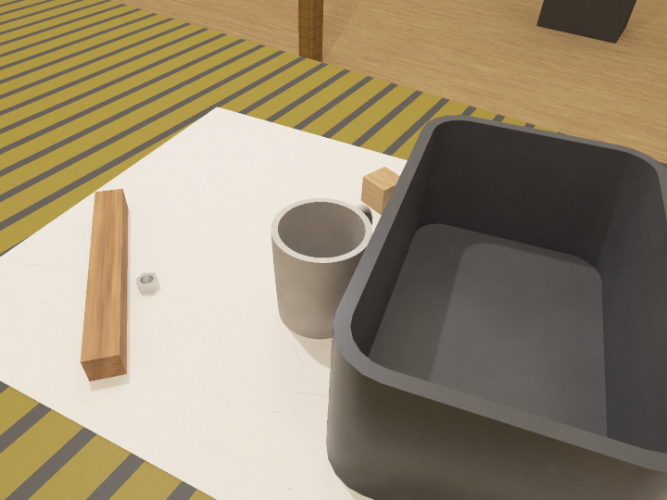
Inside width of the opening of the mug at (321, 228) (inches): 2.5 inches
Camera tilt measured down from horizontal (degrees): 42 deg
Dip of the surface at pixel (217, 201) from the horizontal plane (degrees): 0 deg
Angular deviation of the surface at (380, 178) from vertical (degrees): 90 deg
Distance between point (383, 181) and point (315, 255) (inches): 4.9 inches
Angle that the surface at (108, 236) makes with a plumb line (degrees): 90 deg
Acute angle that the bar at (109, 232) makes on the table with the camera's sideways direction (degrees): 74 deg
